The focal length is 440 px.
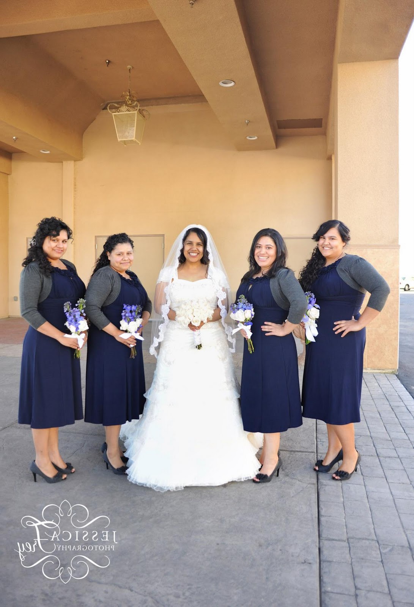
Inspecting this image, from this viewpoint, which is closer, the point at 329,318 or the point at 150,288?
the point at 329,318

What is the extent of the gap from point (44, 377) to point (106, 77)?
892cm

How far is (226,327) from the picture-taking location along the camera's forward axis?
152 inches

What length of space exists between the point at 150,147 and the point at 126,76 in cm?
207

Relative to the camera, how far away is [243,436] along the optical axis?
11.4ft

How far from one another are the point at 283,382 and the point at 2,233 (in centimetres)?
1200

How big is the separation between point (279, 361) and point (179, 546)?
1.43 meters

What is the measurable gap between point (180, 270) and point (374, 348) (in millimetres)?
4290

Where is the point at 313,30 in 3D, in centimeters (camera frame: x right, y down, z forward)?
(161, -415, 674)

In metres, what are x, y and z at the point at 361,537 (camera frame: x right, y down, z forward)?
(0.92, 1.39, 2.64)

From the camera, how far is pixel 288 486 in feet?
10.7

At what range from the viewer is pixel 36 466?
3373 millimetres

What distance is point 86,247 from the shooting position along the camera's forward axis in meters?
12.4

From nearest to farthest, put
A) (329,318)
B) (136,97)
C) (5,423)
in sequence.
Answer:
(329,318), (5,423), (136,97)

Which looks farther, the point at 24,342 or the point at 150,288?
the point at 150,288

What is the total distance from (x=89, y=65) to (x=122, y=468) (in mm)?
8870

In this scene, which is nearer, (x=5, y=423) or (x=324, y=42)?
(x=5, y=423)

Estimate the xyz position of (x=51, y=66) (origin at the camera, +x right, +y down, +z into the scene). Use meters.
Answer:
(-3.28, -5.01, 9.39)

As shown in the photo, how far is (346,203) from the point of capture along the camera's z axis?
6.72 meters

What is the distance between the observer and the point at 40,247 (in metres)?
3.19

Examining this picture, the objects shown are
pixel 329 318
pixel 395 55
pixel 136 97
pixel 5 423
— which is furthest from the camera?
pixel 136 97

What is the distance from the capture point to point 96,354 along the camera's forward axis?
11.5 feet

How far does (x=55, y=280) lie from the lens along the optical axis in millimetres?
3234
